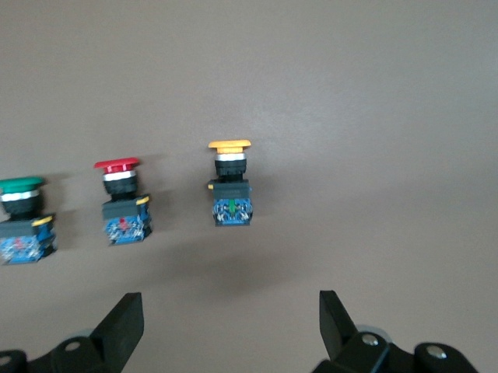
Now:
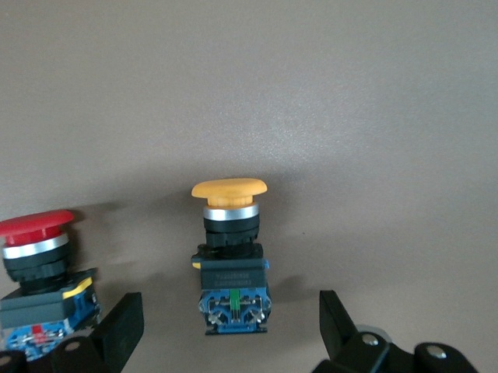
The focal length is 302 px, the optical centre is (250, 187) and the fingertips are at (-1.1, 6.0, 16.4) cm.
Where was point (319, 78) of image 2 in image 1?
[283, 81]
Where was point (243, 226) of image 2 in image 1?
[237, 164]
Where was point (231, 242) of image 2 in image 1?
[230, 172]
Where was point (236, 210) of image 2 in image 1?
[233, 155]
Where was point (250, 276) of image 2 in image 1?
[240, 192]
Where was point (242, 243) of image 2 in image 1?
[236, 174]
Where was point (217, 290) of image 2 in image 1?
[222, 200]
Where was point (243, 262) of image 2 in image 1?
[237, 184]
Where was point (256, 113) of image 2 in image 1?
[246, 101]
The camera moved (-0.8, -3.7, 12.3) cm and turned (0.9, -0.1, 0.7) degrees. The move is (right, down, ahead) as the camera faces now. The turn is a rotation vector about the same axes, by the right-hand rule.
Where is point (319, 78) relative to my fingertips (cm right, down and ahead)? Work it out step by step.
In image 1: (283, 81)
Lens distortion: small
Corrected for the turn = (283, 81) rotated by (-0.9, 0.1, -0.7) degrees = (282, 86)
Parallax in x = 282 - 319 = -37 px
Pixels from centre = 282 - 250 = 32 px
Depth = (focal length * move right - pixels from centre * move ahead) / parallax = (302 * (-0.8) - 32 * 12.3) / (-37) = (-241.6 - 393.6) / (-37) = -635.2 / (-37) = 17.2 cm
Right of the camera = (x - centre x) * depth / focal length = (319 - 250) * 17.2 / 302 = 3.9 cm
Down from the camera = (y - centre y) * depth / focal length = (78 - 187) * 17.2 / 302 = -6.2 cm
From the fingertips = (right, down, depth) - fingertips = (3.9, -6.2, 17.2) - (-1.1, 6.0, 16.4) = (5.0, -12.2, 0.8) cm
Would closing now pinch that exact spot? no
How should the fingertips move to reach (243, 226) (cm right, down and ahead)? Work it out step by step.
In image 1: (237, 164)
Lens distortion: small
Corrected for the turn = (237, 164) rotated by (-0.9, 0.1, -0.7) degrees = (237, 169)
Parallax in y = 169 - 226 = -57 px
Pixels from centre = 169 - 187 = -18 px
Depth = (focal length * move down - pixels from centre * move ahead) / parallax = (302 * (-3.7) - (-18) * 12.3) / (-57) = (-1117.4 - (-221.4)) / (-57) = -896 / (-57) = 15.7 cm
Right of the camera = (x - centre x) * depth / focal length = (243 - 250) * 15.7 / 302 = -0.4 cm
Down from the camera = (y - centre y) * depth / focal length = (226 - 187) * 15.7 / 302 = 2.0 cm
From the fingertips = (right, down, depth) - fingertips = (-0.4, 2.0, 15.7) - (-1.1, 6.0, 16.4) = (0.7, -4.0, -0.7) cm
Would closing now pinch that exact spot? no
